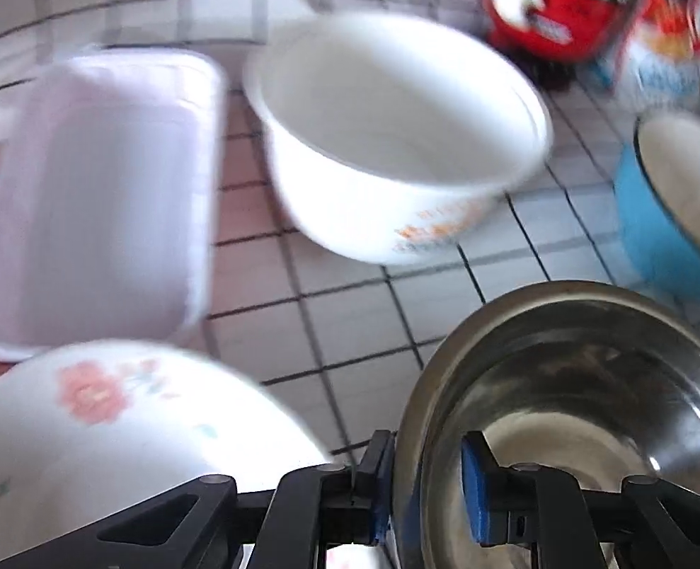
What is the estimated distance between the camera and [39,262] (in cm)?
25.1

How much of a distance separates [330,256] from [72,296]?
0.139 metres

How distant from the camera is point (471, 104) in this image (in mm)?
293

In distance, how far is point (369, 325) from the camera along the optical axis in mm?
267

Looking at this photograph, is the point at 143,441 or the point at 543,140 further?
the point at 543,140

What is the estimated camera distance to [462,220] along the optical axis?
0.797 ft

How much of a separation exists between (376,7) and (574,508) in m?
0.356

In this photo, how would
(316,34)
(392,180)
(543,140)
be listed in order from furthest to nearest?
(316,34), (543,140), (392,180)

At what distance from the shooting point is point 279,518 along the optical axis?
81 mm

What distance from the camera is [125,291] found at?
0.254 m

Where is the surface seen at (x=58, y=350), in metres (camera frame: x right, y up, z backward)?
(-0.121, -0.025, -0.193)

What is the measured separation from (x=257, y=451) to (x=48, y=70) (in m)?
0.266

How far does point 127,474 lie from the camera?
20.8 cm

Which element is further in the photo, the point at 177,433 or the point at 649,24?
the point at 649,24

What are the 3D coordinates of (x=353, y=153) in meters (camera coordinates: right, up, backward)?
(0.001, 0.081, -0.322)

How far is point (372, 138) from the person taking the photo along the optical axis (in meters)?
0.332

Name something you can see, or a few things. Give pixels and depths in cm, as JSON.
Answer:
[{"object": "steel bowl", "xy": [595, 409], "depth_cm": 18.3}]

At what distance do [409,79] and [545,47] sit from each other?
4.79 inches
